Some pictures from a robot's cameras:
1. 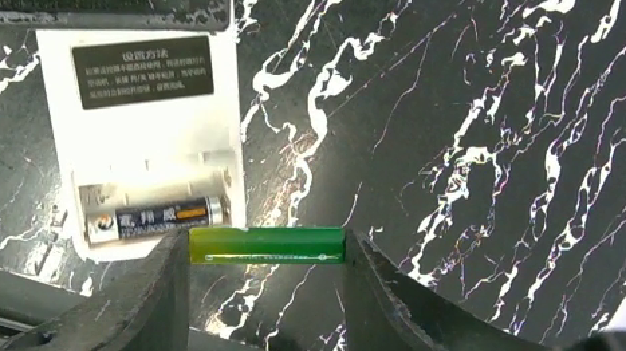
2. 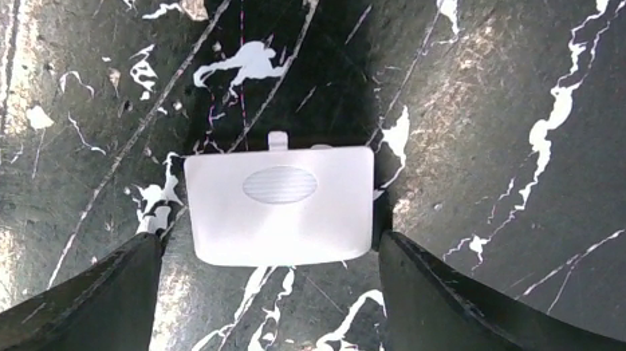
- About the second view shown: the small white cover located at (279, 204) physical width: 0.048 metres
